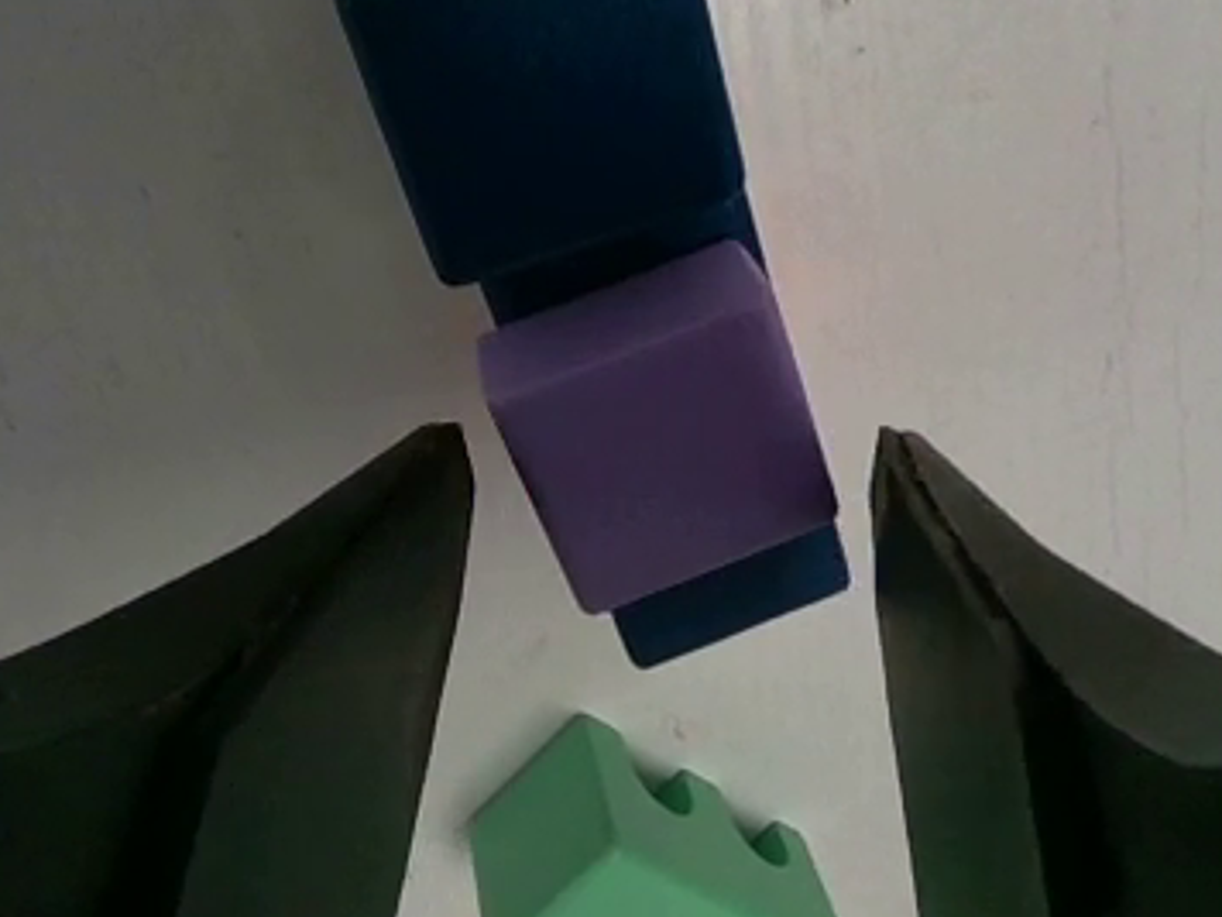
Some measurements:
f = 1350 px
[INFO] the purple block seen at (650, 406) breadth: 3cm.
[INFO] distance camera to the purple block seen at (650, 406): 13cm.
